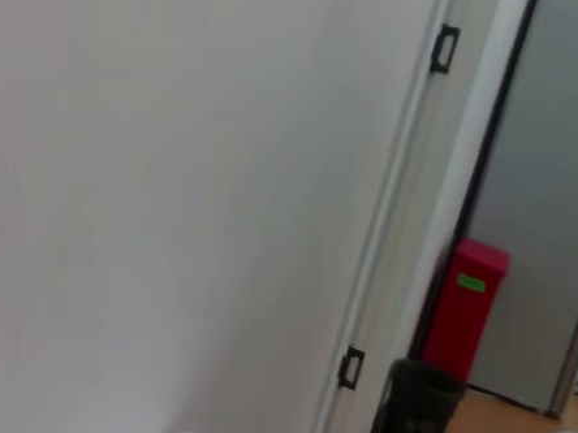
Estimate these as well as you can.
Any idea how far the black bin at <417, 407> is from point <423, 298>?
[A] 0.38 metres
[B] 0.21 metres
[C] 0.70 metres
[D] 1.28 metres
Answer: [A] 0.38 metres
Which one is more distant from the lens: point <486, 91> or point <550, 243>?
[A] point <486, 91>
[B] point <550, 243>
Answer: [B] point <550, 243>
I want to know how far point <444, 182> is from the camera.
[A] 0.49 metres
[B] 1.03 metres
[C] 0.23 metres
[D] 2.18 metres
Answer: [D] 2.18 metres
